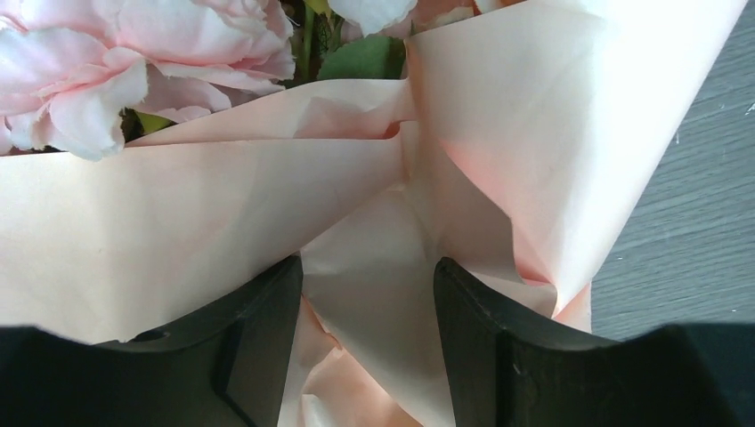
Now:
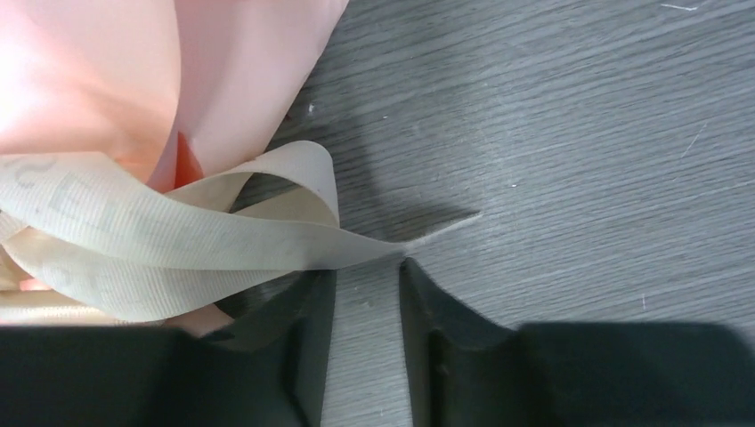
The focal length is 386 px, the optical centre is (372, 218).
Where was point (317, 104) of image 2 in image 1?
hidden
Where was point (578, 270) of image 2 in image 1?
out of view
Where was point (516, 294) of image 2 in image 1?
hidden
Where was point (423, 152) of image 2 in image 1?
[651, 284]
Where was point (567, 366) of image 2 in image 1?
on the gripper
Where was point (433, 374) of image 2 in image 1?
on the gripper
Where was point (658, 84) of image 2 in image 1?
out of view
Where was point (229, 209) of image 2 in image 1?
hidden
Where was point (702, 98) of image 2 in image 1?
out of view
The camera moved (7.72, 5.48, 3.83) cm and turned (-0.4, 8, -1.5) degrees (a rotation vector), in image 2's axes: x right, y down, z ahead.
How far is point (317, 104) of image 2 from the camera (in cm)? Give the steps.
Same point in image 1: hidden, so can't triangulate
Estimated depth ≈ 13.6 cm
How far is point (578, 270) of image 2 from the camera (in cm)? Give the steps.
Same point in image 1: out of view, so can't triangulate
Estimated depth ≈ 16.0 cm
